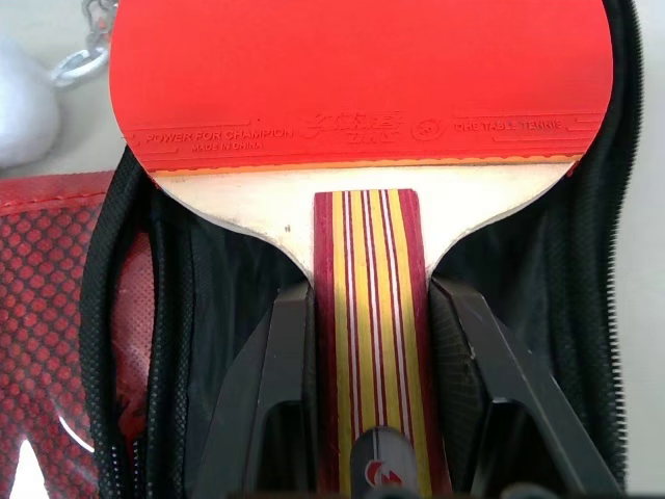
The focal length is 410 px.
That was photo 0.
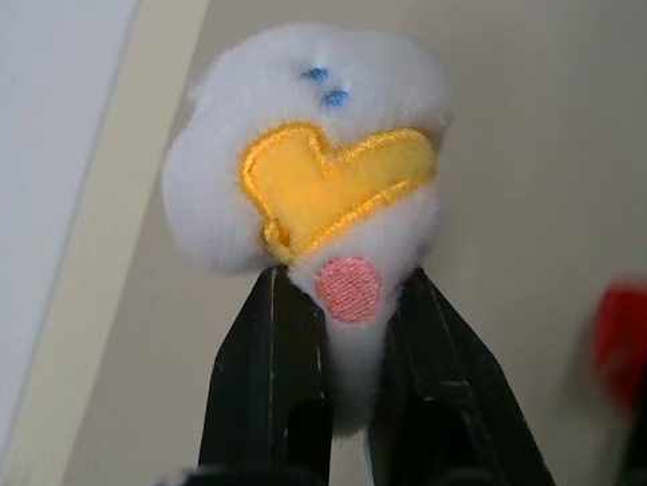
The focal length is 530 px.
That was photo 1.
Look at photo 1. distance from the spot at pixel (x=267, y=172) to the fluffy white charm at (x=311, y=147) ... 7 mm
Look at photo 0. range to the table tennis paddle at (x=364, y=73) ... 107 mm
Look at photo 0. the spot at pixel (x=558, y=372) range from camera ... 108 mm
